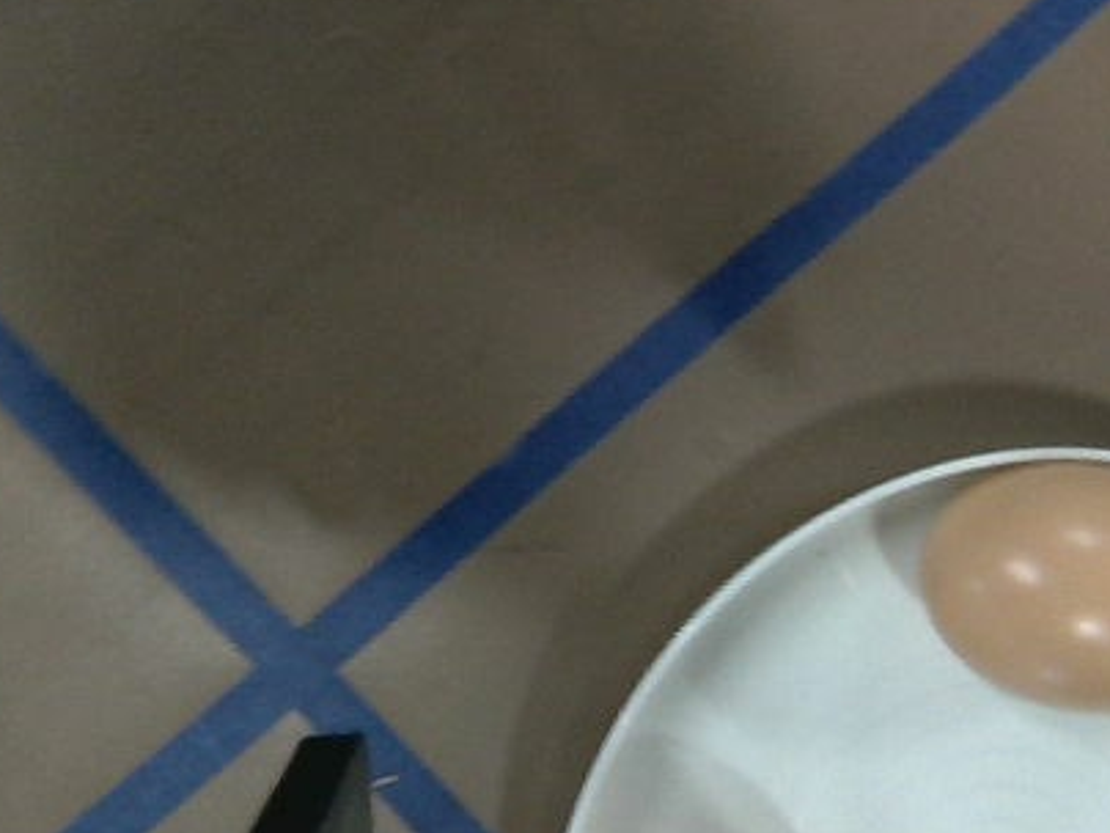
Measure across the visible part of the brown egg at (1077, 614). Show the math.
Physical size ≈ 4.3 cm
Endpoints: (1065, 705), (1099, 466)
Size in pixels = √((1099 − 1065)² + (705 − 466)²) = 241 px
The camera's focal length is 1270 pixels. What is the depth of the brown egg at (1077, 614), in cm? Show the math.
Distance = focal length × physical size ÷ size in pixels = 1270 × 4.3 ÷ 241 = 22.7 cm
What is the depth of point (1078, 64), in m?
0.243
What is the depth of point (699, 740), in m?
0.235
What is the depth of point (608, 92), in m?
0.225
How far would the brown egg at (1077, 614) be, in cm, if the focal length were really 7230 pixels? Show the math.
Distance = focal length × physical size ÷ size in pixels = 7230 × 4.3 ÷ 241 = 129.0 cm
